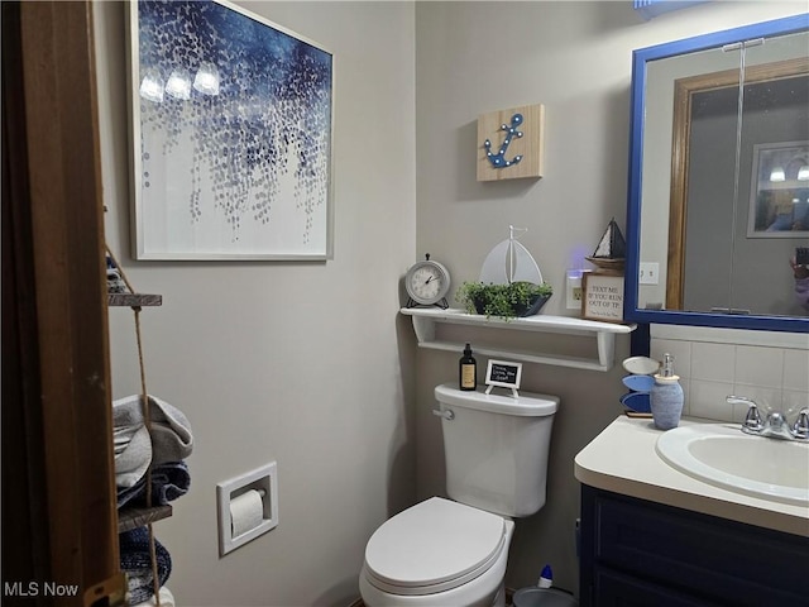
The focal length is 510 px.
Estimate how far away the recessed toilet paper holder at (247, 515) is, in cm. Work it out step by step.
Endpoints: (276, 462), (219, 557)
Actual span ~ 31.0 cm
Apparent span = sqrt((276 - 219)**2 + (557 - 462)**2) = 111 px
Depth = focal length * actual span / apparent span = 510 * 31.0 / 111 = 142.4 cm
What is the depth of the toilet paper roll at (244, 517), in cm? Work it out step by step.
Endpoints: (262, 491), (232, 539)
Actual span ~ 15.8 cm
Apparent span = sqrt((262 - 232)**2 + (539 - 491)**2) = 57 px
Depth = focal length * actual span / apparent span = 510 * 15.8 / 57 = 141.4 cm
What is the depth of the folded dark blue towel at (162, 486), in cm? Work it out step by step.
Endpoints: (117, 503), (191, 477)
Actual span ~ 15.1 cm
Apparent span = sqrt((191 - 117)**2 + (503 - 477)**2) = 78 px
Depth = focal length * actual span / apparent span = 510 * 15.1 / 78 = 98.7 cm
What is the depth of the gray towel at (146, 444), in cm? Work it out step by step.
Endpoints: (132, 395), (132, 487)
Actual span ~ 17.0 cm
Apparent span = 487 - 395 = 92 px
Depth = focal length * actual span / apparent span = 510 * 17.0 / 92 = 94.2 cm
